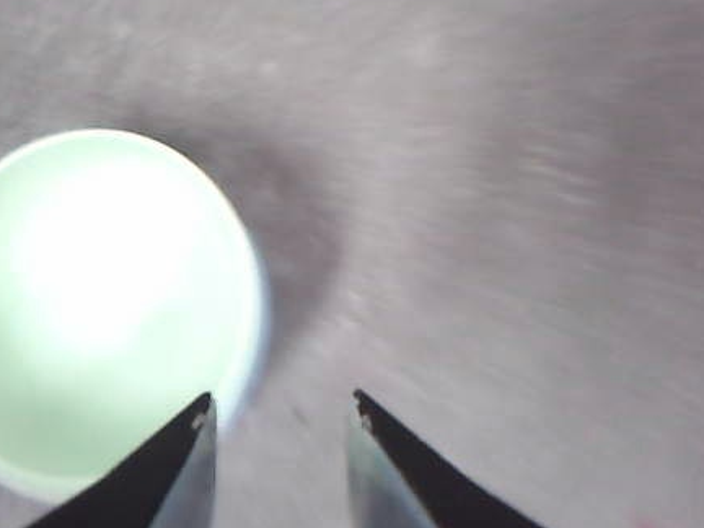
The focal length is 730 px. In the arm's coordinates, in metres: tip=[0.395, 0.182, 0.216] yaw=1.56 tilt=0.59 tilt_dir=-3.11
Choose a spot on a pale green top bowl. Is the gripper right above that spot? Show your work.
Pale green top bowl: at (95, 297)
Where the gripper would land: (290, 426)
Offset right in the image ≈ -0.092 m
Offset up in the image ≈ 0.057 m
Image right, in the arm's axes = (cos(yaw), sin(yaw)) = (cos(1.56), sin(1.56)) = (0.011, 1.000)
Image up, in the arm's axes = (-sin(yaw), cos(yaw)) = (-1.000, 0.011)
Move = offset right × image right + offset up × image up = -0.092 × (0.011, 1.000) + 0.057 × (-1.000, 0.011) = (-0.058, -0.091) m
New position = tip + move = (0.395, 0.182) + (-0.058, -0.091) = (0.337, 0.091) m
Length of the move = √((-0.058)² + (-0.091)²) = 0.108 m
Lined up (within 0.02 m)? 0.108 ≥ 0.02, so no
